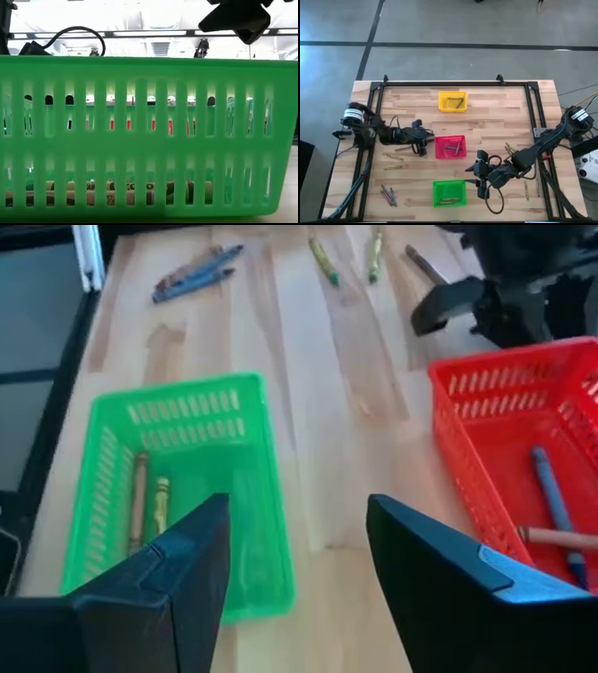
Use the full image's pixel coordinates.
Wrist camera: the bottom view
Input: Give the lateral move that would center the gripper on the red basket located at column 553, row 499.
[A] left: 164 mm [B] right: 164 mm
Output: B
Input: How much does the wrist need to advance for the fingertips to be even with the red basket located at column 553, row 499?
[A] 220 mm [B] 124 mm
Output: B
